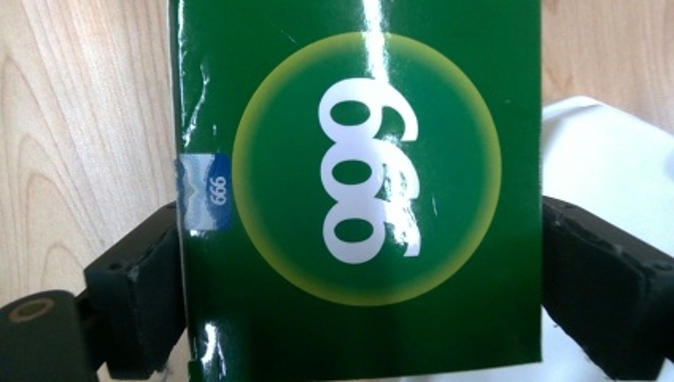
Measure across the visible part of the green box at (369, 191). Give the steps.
Physical size ≈ 7.4 cm
Endpoints: (178, 191), (539, 191)
Size in the image = 539 − 178 = 361 px
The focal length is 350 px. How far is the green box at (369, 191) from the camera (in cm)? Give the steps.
Distance from the camera = focal length × physical size ÷ size in the image = 350 × 7.4 ÷ 361 = 7.2 cm
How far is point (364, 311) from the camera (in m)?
0.070
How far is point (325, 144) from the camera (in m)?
0.068
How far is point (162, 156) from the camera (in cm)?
14.0
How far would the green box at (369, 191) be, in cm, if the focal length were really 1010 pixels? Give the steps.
Distance from the camera = focal length × physical size ÷ size in the image = 1010 × 7.4 ÷ 361 = 20.7 cm
